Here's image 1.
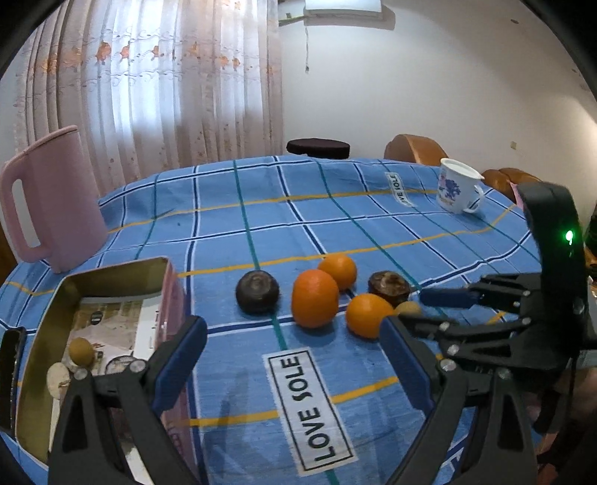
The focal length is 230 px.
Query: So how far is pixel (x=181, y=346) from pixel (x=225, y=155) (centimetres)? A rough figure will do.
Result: Close to 171 cm.
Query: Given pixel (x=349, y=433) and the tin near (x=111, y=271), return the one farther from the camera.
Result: The tin near (x=111, y=271) lies farther out.
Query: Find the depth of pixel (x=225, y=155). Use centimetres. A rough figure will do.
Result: 154 cm or so.
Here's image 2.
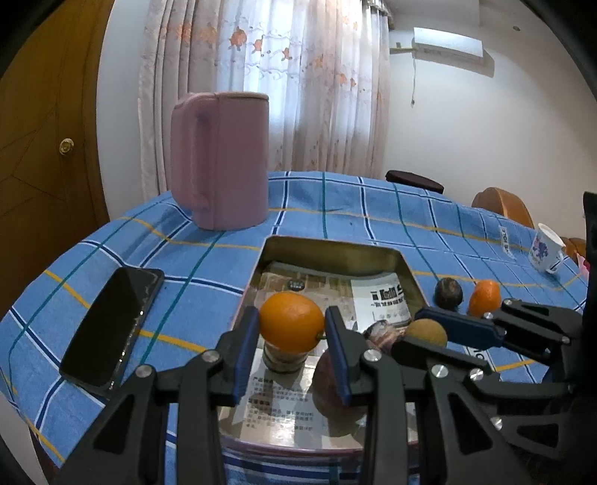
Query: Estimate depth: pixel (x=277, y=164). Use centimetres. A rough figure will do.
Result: Estimated at 123 cm.
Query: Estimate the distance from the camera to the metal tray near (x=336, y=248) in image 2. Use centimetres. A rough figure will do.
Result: It's about 24 cm away.
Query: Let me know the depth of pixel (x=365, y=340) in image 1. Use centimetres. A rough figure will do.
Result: Estimated at 17 cm.
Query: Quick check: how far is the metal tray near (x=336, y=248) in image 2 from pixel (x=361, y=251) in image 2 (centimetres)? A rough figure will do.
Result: Around 3 cm, point to point.
